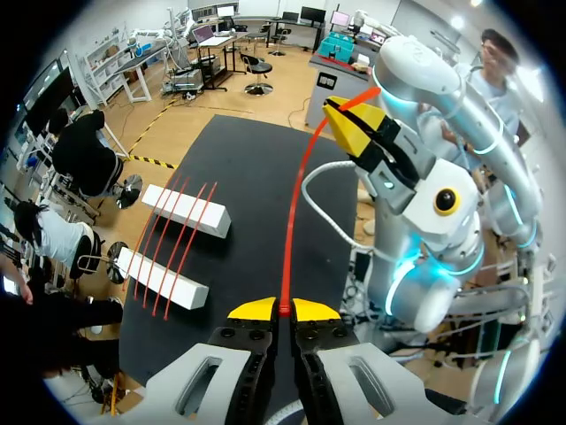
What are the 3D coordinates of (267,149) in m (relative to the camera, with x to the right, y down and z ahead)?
(-0.078, -0.272, 0.691)

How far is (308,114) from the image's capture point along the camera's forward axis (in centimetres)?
167.7

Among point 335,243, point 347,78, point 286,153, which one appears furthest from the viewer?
point 347,78

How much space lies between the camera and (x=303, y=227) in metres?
0.59

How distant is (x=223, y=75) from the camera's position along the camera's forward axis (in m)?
2.11

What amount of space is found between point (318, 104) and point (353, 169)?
120.7cm

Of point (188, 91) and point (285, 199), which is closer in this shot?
point (285, 199)

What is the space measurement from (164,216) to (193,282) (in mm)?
262

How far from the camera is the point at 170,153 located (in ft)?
5.03

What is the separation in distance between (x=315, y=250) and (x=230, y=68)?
3.24 m

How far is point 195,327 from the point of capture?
17.22 inches

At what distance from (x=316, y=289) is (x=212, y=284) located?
306 millimetres

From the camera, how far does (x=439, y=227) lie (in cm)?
12.3

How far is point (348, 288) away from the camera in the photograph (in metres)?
1.17

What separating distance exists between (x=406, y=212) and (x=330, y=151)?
0.63 metres

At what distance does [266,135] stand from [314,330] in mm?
767

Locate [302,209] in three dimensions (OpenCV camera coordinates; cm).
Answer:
(5.1, -3.2, 61.6)

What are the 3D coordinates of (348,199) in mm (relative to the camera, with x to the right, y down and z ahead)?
(223, -71, 655)

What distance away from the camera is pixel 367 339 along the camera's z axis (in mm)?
985

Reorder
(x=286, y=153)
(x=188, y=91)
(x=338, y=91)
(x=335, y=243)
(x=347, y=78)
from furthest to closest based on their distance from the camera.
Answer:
1. (x=188, y=91)
2. (x=338, y=91)
3. (x=347, y=78)
4. (x=286, y=153)
5. (x=335, y=243)

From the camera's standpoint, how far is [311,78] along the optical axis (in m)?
2.29

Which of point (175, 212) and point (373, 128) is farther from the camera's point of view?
point (175, 212)

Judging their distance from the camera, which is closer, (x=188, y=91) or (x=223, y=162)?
(x=223, y=162)
